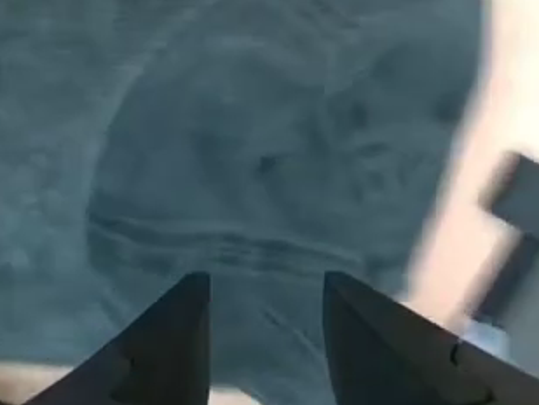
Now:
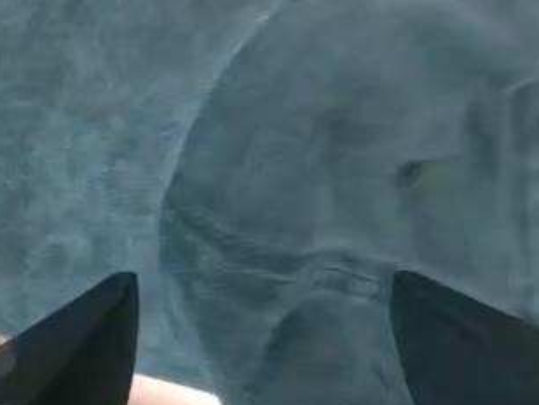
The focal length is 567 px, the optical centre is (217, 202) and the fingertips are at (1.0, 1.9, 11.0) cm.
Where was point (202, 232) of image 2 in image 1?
[120, 231]
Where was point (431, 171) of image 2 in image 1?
[281, 164]
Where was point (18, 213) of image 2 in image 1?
out of view
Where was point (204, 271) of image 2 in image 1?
[126, 259]
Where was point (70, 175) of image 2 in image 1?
[7, 207]
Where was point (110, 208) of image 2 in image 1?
[45, 227]
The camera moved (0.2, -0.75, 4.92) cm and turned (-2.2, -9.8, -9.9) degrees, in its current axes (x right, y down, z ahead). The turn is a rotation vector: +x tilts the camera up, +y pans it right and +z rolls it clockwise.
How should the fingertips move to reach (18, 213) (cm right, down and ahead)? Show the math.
Match in image 1: out of view, so can't triangulate
Depth ≈ 15.4 cm
Right of the camera = (x - centre x) * depth / focal length = (18 - 217) * 15.4 / 567 = -5.4 cm
Down from the camera = (y - centre y) * depth / focal length = (213 - 202) * 15.4 / 567 = 0.3 cm
From the fingertips = (right, down, depth) - fingertips = (-5.4, 0.3, 15.4) - (1.0, 1.9, 11.0) = (-6.4, -1.6, 4.4) cm
If I closed now, would that point be between the fingertips? no
